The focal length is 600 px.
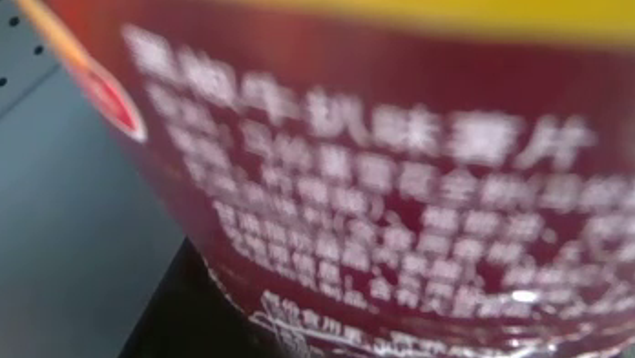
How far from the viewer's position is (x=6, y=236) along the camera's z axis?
1.059 feet

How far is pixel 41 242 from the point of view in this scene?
32.9cm

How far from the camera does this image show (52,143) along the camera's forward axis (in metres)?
0.327

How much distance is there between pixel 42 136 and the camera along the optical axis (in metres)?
0.324
